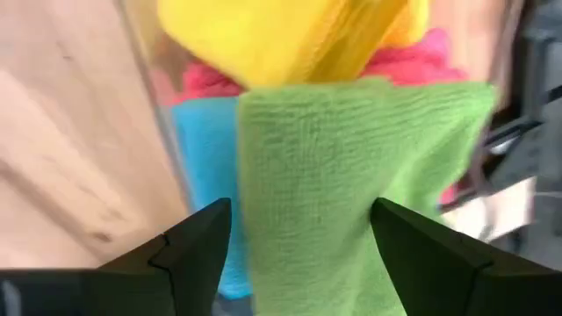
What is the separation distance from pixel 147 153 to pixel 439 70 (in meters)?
0.197

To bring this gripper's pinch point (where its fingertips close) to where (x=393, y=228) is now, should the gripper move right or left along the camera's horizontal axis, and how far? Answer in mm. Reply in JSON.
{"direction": "right", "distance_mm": 25}

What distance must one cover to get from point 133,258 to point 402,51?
0.143 metres

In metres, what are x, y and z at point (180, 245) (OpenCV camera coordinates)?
(-0.024, 0.020, 0.067)

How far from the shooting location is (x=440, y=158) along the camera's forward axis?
0.393 feet

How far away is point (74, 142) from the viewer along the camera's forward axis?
7.71 inches

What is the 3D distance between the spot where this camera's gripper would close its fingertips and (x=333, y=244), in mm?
17

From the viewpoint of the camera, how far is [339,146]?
0.092 m

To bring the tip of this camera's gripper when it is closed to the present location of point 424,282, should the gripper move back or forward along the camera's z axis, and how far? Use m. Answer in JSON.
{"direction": "back", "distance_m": 0.034}

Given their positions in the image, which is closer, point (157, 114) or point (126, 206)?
point (157, 114)

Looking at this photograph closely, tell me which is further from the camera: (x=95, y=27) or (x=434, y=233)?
(x=95, y=27)

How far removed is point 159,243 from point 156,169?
0.165 metres

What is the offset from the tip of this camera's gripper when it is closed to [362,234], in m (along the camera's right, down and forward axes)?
(0.022, 0.011, 0.004)

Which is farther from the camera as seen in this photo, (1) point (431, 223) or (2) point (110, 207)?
(2) point (110, 207)

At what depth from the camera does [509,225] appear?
0.357 meters

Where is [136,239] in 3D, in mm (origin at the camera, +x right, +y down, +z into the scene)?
(-123, 68, 242)

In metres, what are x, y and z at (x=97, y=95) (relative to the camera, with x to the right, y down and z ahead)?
(-0.121, -0.042, 0.186)

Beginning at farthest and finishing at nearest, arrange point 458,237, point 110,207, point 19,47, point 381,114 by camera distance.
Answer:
point 110,207 > point 19,47 > point 381,114 > point 458,237

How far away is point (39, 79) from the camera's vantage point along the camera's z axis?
175 mm

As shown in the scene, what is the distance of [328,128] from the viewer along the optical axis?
0.090m

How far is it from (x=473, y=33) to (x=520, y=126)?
10.4 cm

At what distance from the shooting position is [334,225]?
106 millimetres

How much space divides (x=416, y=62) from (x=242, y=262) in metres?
0.129

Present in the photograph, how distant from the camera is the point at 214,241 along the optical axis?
0.278 ft

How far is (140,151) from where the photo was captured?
0.209m

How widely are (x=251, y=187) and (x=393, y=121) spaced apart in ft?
0.175

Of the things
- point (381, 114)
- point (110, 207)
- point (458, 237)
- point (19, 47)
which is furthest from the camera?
point (110, 207)
